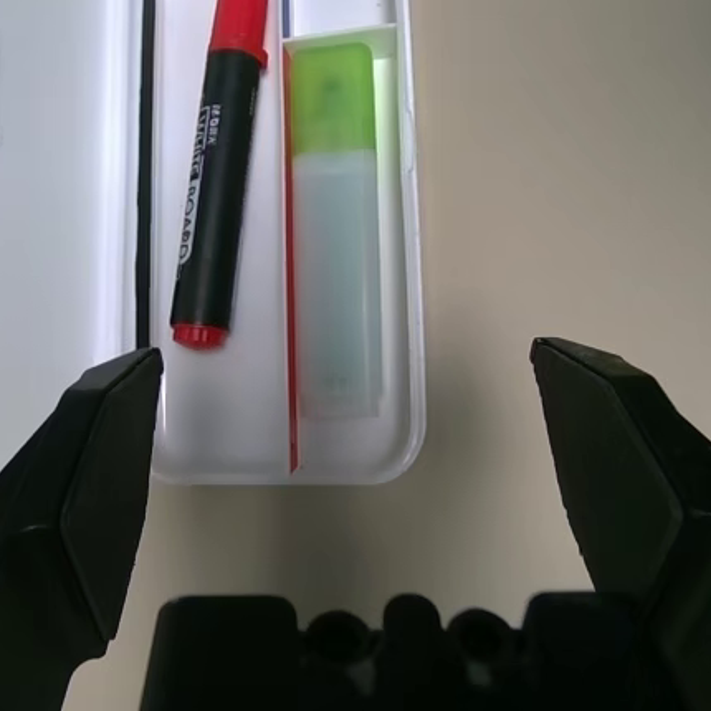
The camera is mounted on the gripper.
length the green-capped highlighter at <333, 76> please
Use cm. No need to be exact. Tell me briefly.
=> Measured end to end, the green-capped highlighter at <333, 76> is approximately 11 centimetres.
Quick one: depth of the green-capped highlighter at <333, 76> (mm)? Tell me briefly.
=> Measured from the camera, the green-capped highlighter at <333, 76> is 194 millimetres away.
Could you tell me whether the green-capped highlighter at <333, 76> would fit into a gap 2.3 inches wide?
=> Yes.
